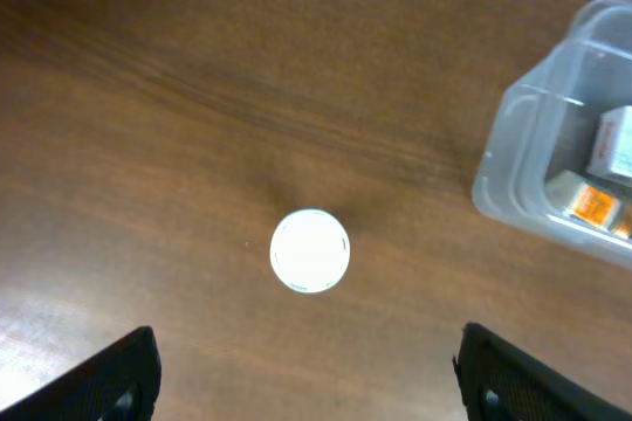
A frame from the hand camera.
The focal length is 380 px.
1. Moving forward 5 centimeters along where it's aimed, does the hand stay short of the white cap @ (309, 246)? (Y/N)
Y
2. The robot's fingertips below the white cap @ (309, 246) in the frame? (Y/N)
Y
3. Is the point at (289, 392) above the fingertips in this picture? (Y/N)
N
